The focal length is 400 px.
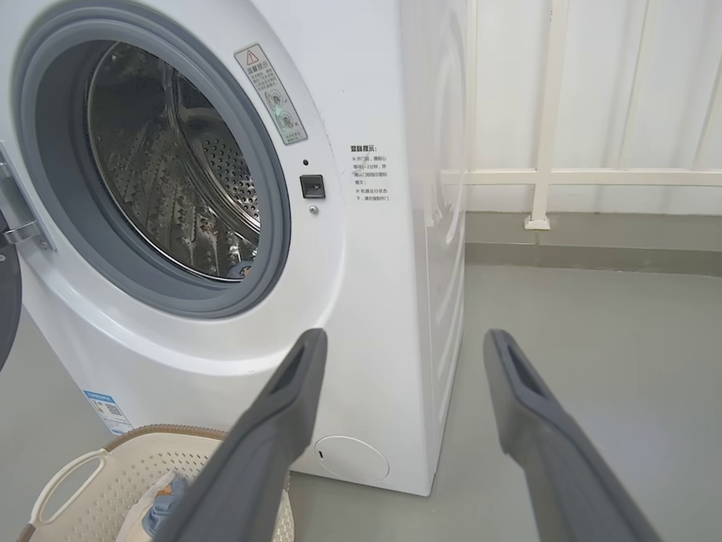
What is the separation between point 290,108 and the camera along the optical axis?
0.335 meters

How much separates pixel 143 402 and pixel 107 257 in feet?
0.788

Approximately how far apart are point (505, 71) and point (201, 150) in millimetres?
772

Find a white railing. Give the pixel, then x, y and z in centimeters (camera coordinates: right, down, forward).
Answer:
[546,180], at (50.5, -24.6, 105.9)

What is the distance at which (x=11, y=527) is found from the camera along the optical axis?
23.62 inches

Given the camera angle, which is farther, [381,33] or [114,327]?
[114,327]

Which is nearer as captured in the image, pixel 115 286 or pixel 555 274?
pixel 115 286

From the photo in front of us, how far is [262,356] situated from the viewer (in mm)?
505

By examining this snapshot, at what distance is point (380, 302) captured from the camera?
38.4cm

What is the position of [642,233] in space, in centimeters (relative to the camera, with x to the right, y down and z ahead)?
(79.3, -10.4, 106.3)

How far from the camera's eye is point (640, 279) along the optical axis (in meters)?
0.981

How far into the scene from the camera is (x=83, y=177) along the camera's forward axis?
0.519 m

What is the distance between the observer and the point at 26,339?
1079 millimetres

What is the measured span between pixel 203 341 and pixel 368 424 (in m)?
0.237

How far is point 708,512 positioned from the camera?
46.9 centimetres

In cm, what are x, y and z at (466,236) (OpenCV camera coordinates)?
(31.0, -10.1, 116.0)

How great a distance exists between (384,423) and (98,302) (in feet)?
1.352

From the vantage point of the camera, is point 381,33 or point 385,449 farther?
point 385,449
